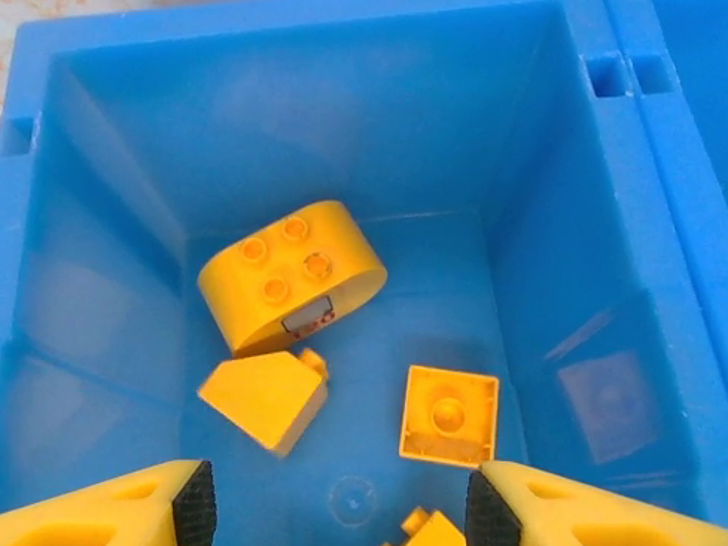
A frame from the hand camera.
- If the image is turned a quarter turn counterclockwise, does the square single-stud brick at [448, 414] end up lower or higher than the rounded four-stud brick at [292, 275]?
1. higher
2. lower
- 1.
- An arm moving in from the image's right side grabs the first object it reaches horizontally. Which is it, the square single-stud brick at [448, 414] or the rounded four-stud brick at [292, 275]?
1. the rounded four-stud brick
2. the square single-stud brick
- 2.
